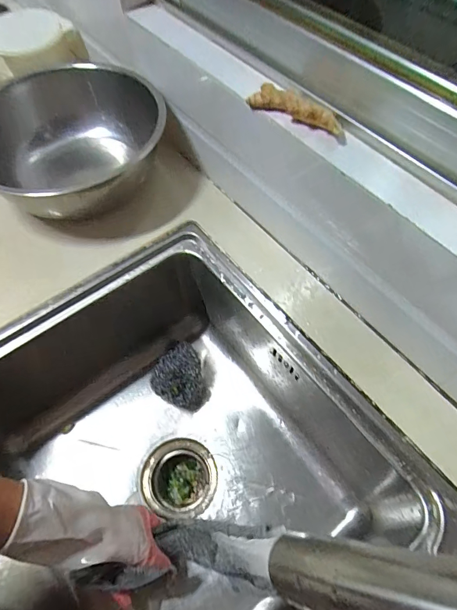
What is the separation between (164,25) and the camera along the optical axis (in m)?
0.552

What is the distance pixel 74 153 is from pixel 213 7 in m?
0.315

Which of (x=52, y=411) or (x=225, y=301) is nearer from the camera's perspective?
(x=52, y=411)

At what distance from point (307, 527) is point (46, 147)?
691 millimetres

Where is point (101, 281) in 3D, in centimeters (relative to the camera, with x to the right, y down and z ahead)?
(-16.9, -3.1, 51.9)

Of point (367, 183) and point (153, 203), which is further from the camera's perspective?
point (153, 203)

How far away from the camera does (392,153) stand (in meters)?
0.372

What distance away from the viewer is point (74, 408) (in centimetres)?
61.0

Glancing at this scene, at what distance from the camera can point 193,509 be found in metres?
0.565

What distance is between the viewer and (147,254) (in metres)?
0.541

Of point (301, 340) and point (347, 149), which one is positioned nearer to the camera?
point (347, 149)

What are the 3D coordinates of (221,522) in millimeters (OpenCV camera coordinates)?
(-9, 305, 546)

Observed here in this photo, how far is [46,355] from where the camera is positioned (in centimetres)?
57.9

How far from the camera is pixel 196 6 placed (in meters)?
0.506

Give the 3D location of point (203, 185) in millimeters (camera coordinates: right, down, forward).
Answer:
(-39, -184, 602)

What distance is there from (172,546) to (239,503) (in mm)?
109

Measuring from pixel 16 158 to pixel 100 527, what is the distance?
52.4 centimetres

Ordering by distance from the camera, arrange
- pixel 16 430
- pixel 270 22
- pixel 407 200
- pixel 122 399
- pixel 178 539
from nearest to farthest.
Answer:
pixel 407 200 → pixel 270 22 → pixel 178 539 → pixel 16 430 → pixel 122 399

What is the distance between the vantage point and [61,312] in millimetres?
498

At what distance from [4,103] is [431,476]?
2.353 feet

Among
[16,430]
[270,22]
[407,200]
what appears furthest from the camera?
[16,430]

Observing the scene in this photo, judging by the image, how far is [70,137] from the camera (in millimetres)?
634

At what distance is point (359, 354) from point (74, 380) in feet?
1.398
